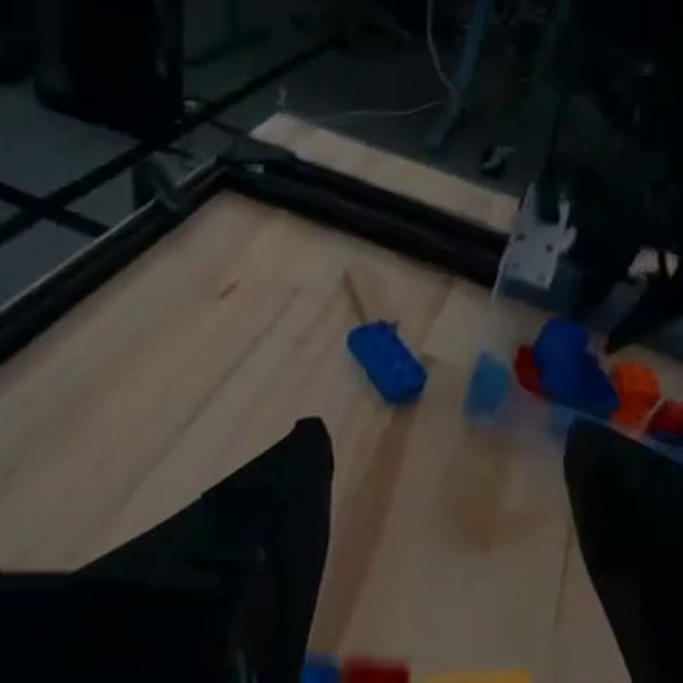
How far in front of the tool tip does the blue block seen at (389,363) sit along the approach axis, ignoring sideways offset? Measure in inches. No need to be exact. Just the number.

13

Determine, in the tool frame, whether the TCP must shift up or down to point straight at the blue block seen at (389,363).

down

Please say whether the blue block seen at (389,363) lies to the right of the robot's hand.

no

